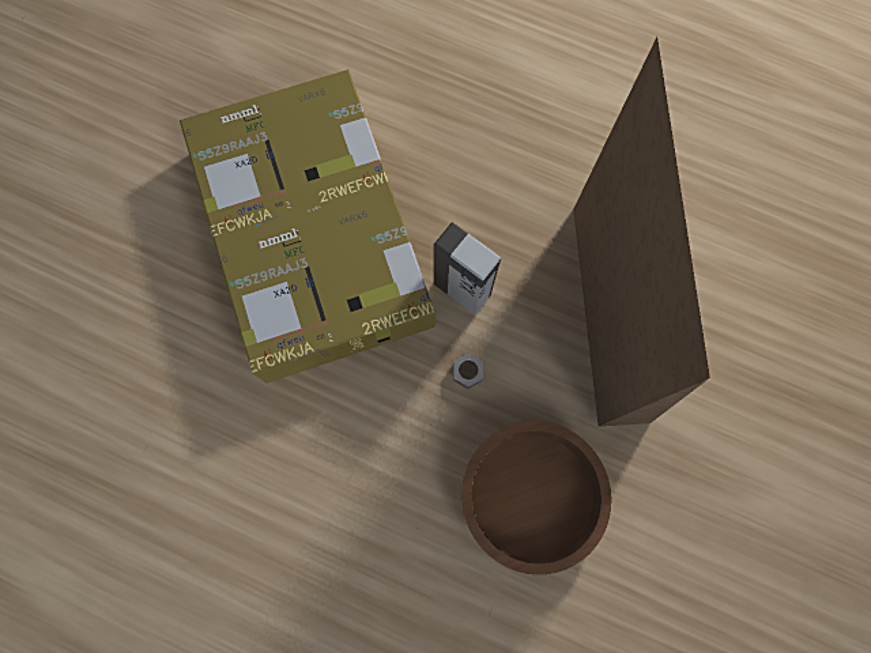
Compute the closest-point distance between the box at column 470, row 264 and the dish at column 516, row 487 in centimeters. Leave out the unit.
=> 5.2
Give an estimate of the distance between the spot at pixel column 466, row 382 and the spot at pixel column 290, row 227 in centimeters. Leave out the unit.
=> 10.0
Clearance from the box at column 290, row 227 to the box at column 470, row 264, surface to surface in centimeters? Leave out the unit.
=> 0.6
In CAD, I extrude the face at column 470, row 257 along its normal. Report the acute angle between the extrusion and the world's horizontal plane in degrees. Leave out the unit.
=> 89
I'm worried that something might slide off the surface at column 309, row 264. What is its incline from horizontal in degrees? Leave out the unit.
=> 0
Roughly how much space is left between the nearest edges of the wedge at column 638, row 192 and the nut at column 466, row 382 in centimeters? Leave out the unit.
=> 4.8
